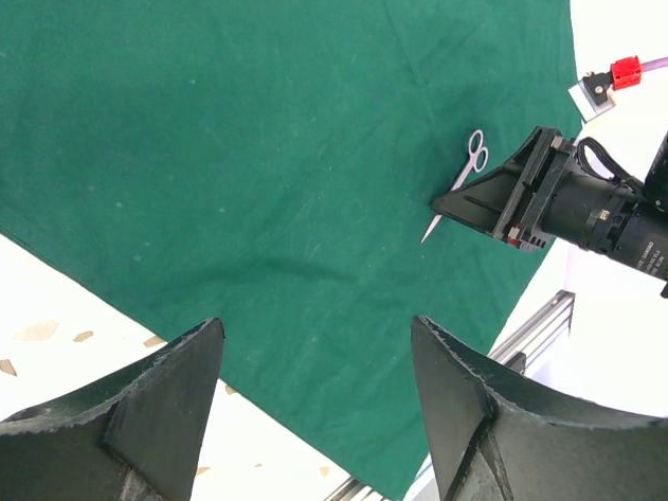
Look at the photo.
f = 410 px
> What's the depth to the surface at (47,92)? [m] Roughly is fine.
0.20 meters from the camera.
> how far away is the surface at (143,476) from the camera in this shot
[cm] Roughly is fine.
Depth: 8 centimeters.
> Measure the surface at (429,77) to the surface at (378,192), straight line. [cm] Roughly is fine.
They're about 11 centimeters apart.
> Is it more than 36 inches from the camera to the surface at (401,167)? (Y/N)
N
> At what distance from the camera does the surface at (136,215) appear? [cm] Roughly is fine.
It's roughly 24 centimeters from the lens.
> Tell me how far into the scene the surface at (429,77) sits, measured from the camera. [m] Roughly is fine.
0.37 meters or so.
